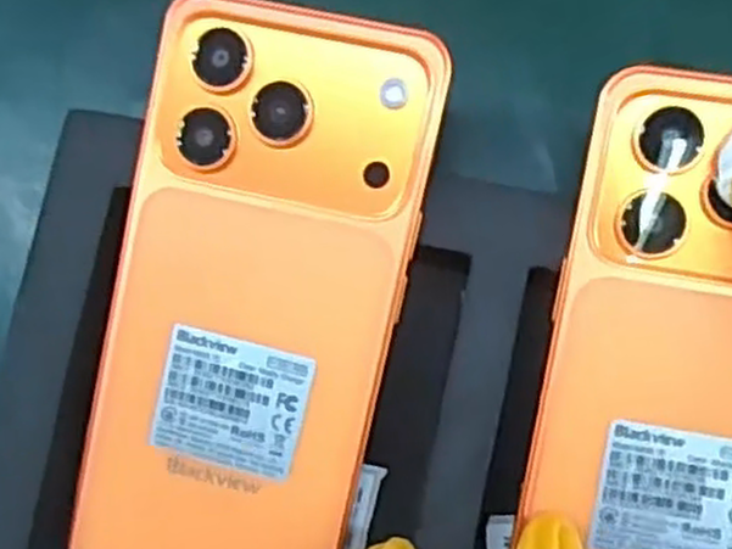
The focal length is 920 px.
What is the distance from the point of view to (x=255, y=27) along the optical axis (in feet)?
0.788

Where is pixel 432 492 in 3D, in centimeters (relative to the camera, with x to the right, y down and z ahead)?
(1.7, 5.7, 23.7)

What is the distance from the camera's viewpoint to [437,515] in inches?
9.28

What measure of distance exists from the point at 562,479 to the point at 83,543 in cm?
13.3

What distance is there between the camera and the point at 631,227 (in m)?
0.232

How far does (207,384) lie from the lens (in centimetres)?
24.8

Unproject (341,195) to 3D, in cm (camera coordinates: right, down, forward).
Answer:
(-0.7, -2.0, 24.1)

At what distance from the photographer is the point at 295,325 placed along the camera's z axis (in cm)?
24.6

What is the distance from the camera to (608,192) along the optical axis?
23.3cm

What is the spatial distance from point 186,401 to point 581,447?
0.105m

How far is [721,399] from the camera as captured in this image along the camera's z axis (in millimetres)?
233

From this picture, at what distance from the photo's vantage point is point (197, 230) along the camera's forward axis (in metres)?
0.245

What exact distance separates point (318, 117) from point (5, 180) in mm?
112

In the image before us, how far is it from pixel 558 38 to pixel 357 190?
0.086 metres

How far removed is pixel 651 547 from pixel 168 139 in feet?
0.534

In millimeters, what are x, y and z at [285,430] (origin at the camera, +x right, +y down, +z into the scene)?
(-22, 42, 246)

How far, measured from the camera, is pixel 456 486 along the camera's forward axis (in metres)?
0.237
